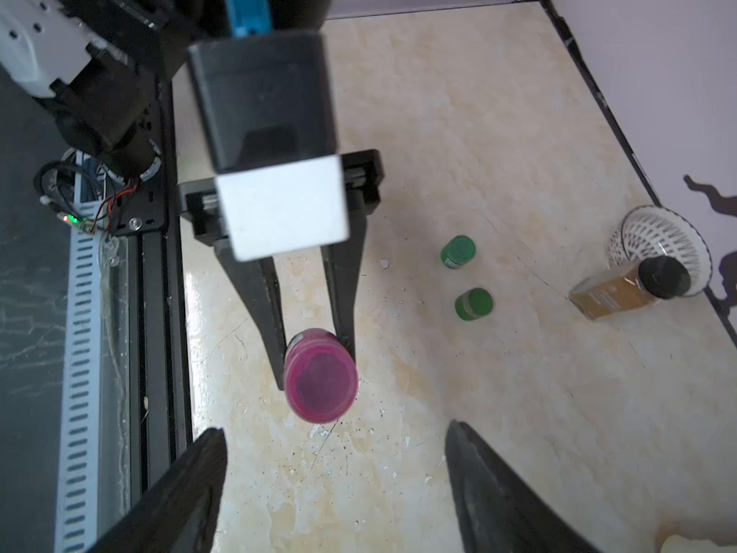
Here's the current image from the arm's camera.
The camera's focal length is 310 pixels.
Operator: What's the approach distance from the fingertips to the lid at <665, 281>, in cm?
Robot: Roughly 22.2 cm ahead of the tips.
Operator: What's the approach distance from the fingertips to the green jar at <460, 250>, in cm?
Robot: Roughly 30.1 cm ahead of the tips.
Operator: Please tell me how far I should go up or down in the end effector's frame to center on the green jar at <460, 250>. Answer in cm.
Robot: It's 7.1 cm down in the gripper's frame.
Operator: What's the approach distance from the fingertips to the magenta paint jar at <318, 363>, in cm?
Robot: Roughly 4.3 cm ahead of the tips.
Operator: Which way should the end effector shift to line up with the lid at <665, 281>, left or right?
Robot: From what I can see, right.
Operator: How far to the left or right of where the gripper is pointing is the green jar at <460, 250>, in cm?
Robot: 15.8 cm right.
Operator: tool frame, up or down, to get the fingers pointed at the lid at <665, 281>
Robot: Move down.
